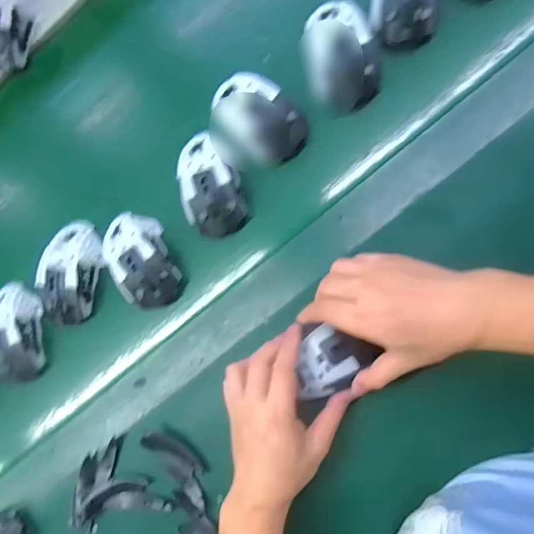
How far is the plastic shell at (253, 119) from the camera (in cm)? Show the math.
Edges: (219, 86), (295, 156)
True span ~ 11.0 cm
Span in pixels = sqrt((295 - 219)**2 + (156 - 86)**2) = 103 px
Focal length ~ 410 px
Depth = focal length * true span / span in pixels = 410 * 11.0 / 103 = 43.8 cm
